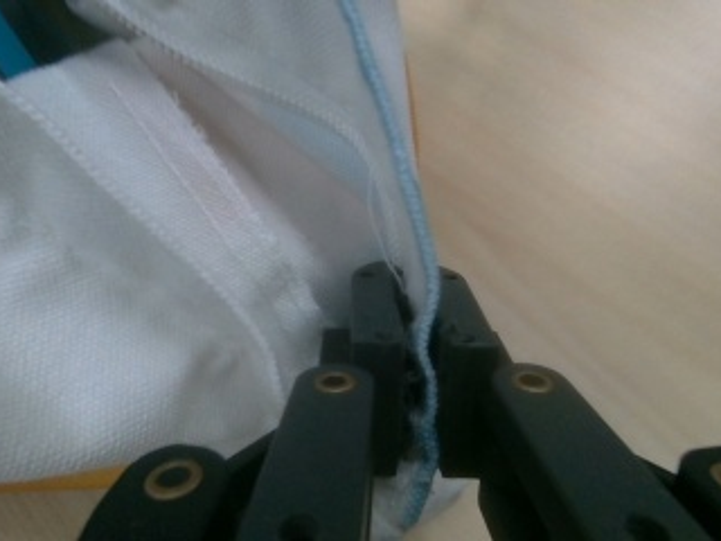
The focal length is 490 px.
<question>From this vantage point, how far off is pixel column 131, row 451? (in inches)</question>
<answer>Around 4.3 in.</answer>
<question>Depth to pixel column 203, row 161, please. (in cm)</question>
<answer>It's about 14.1 cm away.</answer>
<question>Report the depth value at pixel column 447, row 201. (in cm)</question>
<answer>18.4 cm from the camera.</answer>
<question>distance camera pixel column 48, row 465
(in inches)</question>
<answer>Around 4.1 in.</answer>
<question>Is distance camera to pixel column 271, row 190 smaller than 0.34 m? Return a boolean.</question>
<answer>True</answer>
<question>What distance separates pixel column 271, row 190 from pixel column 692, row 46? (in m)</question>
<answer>roughly 0.212 m</answer>
